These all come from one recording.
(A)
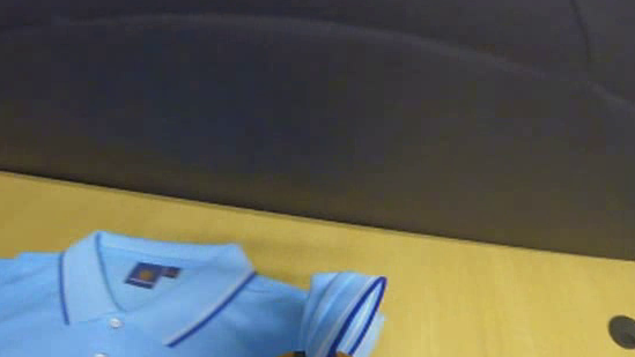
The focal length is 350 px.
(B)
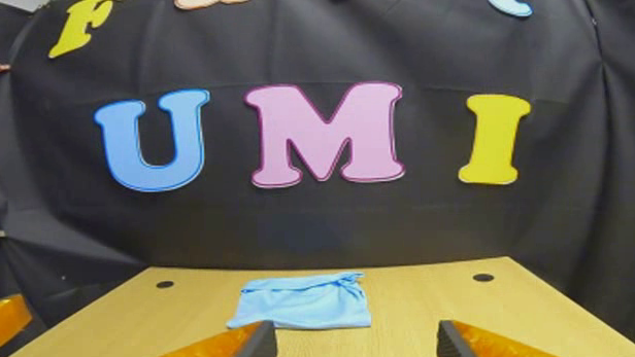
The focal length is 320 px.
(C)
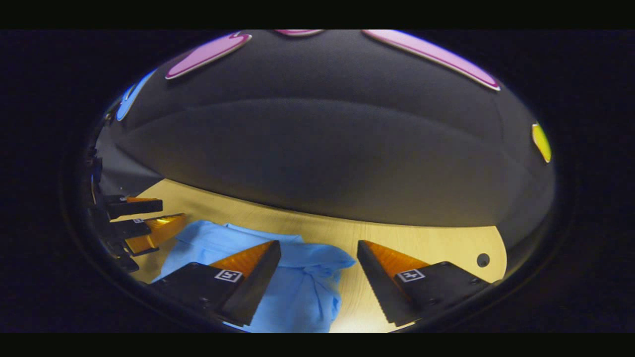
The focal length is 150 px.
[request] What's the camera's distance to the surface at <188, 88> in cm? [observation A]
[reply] 24.3
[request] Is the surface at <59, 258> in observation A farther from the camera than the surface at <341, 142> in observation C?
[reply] yes
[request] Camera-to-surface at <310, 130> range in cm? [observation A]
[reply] 26.4
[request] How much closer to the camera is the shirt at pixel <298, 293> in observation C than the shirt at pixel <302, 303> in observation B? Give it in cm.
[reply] 50.7
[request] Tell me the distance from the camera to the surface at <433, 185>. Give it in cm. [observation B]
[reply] 76.1
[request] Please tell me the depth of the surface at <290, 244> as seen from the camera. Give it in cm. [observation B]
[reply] 84.3
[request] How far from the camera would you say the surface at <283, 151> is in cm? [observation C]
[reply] 18.9
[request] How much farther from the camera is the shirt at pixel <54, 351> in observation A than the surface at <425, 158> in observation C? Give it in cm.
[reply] 2.8
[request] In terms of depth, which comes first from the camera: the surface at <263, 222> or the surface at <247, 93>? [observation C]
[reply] surface at <247, 93>
